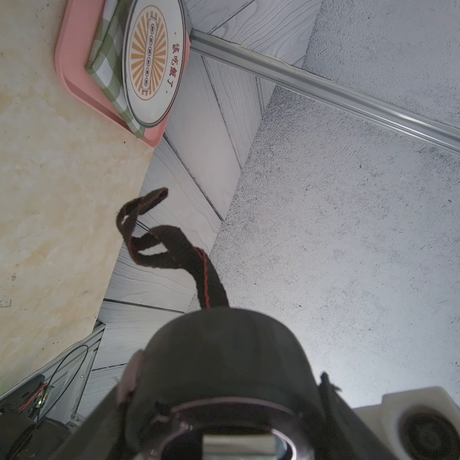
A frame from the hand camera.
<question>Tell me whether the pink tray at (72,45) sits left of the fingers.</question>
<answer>yep</answer>
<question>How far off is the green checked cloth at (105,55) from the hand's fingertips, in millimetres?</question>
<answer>The distance from the fingertips to the green checked cloth at (105,55) is 387 mm.</answer>
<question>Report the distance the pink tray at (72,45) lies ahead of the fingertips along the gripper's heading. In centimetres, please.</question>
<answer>In the gripper's forward direction, the gap from the tips to the pink tray at (72,45) measures 30.1 cm.</answer>
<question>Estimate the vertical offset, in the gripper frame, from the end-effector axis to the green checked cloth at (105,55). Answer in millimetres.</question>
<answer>For the arm to point straight at the green checked cloth at (105,55), its up/down shift in the gripper frame is 142 mm up.</answer>
